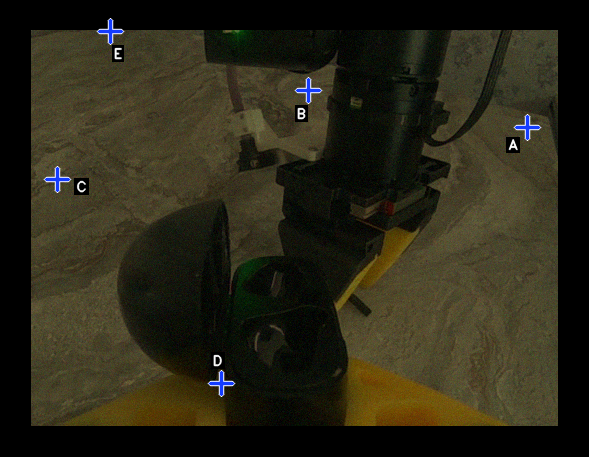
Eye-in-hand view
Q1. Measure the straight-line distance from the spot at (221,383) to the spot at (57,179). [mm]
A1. About 360 mm

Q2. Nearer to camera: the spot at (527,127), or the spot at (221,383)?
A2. The spot at (221,383)

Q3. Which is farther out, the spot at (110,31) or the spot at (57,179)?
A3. The spot at (110,31)

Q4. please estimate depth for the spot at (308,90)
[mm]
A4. About 545 mm

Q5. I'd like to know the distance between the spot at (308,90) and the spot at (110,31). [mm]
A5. About 316 mm

